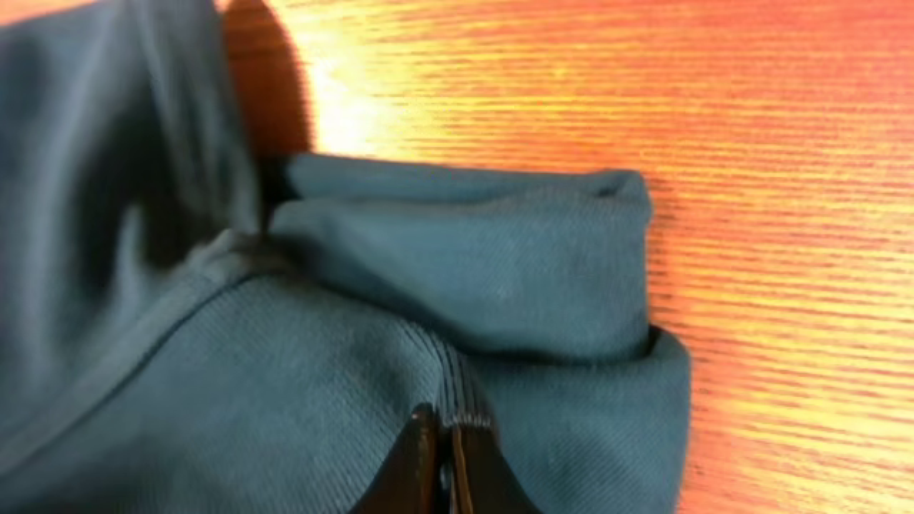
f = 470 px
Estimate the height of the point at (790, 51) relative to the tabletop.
Relative to the tabletop, the height of the point at (790, 51) is 0 millimetres.
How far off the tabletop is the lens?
The camera is 128 millimetres above the tabletop.
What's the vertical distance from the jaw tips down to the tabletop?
To bring its tips level with the tabletop, the hand must descend 44 millimetres.
